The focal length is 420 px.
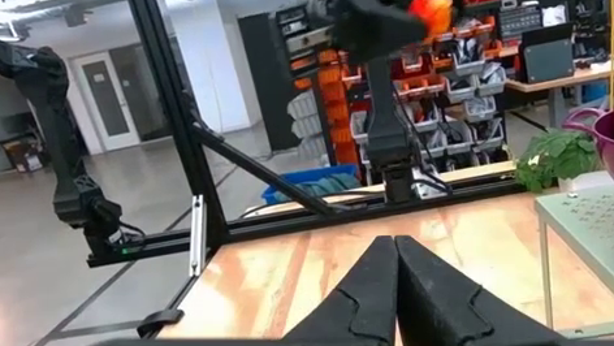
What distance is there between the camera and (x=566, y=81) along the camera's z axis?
205.2 cm

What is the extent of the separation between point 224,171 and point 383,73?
160.85 inches

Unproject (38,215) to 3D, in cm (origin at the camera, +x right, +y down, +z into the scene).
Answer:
(-295.7, 47.3, 496.3)

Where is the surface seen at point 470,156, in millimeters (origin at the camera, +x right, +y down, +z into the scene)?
(936, -93, 2330)

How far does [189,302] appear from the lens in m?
0.650

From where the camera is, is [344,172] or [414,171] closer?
[414,171]

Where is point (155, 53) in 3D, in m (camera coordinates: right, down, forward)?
(-0.249, -0.197, 0.730)

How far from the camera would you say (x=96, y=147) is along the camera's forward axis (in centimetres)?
530.1

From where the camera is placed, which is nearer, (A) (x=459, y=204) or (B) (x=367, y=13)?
(B) (x=367, y=13)

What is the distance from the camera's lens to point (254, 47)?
15.560ft

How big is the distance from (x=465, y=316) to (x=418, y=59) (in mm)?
2398

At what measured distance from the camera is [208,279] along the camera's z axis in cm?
71.0

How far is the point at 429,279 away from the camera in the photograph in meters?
0.077

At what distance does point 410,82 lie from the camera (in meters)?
2.332

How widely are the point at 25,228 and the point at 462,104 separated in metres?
4.574

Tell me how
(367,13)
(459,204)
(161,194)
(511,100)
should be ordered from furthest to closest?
(161,194) → (511,100) → (459,204) → (367,13)

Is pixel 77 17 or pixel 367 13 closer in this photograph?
pixel 367 13

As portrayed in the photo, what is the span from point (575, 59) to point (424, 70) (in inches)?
35.74

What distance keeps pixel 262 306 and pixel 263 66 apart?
441.5 cm

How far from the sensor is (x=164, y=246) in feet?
2.824

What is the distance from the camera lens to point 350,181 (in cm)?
247.4

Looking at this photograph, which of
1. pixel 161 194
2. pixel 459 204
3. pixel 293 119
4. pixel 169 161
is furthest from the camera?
pixel 169 161

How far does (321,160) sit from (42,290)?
6.924 ft
